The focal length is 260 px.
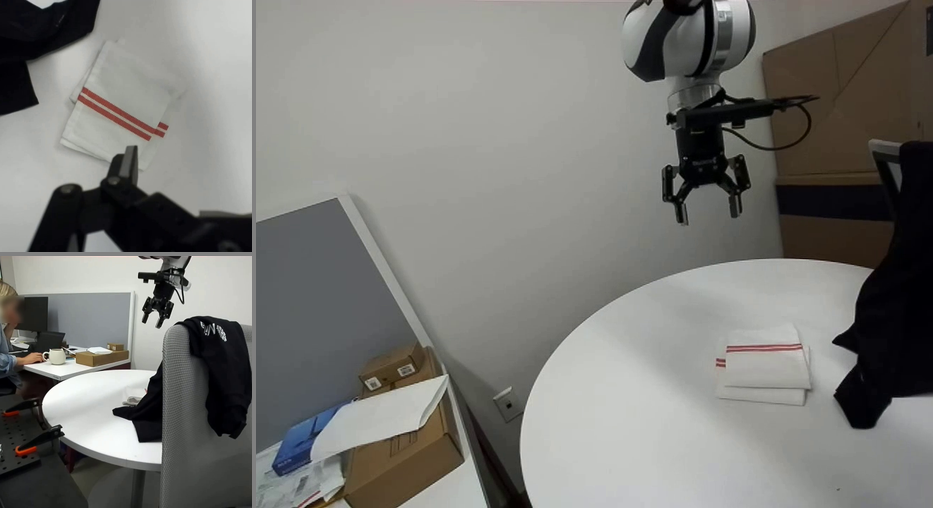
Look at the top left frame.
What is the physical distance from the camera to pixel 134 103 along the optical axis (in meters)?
0.455

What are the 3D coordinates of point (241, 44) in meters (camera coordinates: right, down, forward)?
(0.215, -0.153, 0.457)

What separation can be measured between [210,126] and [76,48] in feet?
0.906

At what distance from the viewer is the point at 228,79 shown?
0.462 meters

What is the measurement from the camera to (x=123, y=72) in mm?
445

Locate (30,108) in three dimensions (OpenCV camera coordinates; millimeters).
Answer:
(-158, -29, 456)

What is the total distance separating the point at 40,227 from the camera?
0.300ft

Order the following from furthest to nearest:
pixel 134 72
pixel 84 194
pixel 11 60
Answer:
1. pixel 134 72
2. pixel 11 60
3. pixel 84 194

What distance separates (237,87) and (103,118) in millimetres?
256

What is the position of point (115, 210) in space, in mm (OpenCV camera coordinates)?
(-4, 36, 112)

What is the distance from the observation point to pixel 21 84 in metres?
0.443

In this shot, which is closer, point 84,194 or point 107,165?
point 84,194

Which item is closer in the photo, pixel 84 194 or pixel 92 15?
pixel 84 194

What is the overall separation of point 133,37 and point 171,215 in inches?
16.09

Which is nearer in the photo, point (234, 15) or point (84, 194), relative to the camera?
point (84, 194)

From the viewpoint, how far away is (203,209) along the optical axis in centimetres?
47.8

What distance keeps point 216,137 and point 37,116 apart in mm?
322

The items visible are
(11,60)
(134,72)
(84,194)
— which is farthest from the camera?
(134,72)

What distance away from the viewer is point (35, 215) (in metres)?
0.475

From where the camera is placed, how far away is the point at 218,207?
48.0 centimetres

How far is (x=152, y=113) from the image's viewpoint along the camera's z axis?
46.0 cm

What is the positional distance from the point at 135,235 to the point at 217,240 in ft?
0.120

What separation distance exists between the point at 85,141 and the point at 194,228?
394 millimetres
